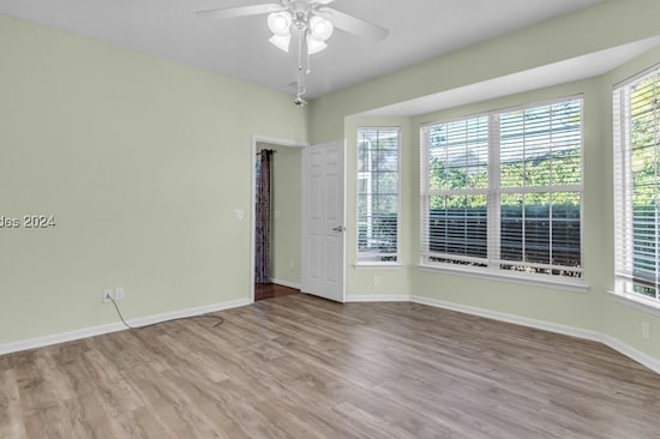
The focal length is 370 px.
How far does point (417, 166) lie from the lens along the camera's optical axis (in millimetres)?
4836

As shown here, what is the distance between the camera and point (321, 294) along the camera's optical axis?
5.17 m

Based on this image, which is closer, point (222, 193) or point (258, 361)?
point (258, 361)

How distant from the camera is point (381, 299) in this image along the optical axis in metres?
4.91

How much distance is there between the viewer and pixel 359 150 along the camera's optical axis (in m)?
5.04

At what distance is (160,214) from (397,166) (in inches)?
117

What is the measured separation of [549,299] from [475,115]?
2.18m

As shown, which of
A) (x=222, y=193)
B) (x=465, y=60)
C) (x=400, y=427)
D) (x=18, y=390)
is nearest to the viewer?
(x=400, y=427)

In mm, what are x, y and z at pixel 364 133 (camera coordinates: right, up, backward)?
(472, 1169, -5059)

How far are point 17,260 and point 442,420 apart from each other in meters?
3.60

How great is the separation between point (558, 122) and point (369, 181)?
2286 mm

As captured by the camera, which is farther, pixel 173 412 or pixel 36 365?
pixel 36 365

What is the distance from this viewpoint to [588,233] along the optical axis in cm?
345

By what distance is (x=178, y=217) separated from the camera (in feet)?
13.9

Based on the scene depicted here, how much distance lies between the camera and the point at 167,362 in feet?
9.77

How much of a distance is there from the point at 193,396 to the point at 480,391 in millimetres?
1886

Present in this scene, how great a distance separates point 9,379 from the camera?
2.72m

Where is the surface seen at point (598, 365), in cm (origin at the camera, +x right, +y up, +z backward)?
(210, -114, -280)

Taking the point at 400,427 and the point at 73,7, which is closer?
the point at 400,427

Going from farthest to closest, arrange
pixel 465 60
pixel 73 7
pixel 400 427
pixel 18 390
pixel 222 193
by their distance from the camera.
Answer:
pixel 222 193 → pixel 465 60 → pixel 73 7 → pixel 18 390 → pixel 400 427

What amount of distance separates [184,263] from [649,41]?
4.70 metres

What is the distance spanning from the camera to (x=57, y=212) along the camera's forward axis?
3456 mm

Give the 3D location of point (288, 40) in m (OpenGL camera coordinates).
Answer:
(-0.28, 1.25, -2.61)
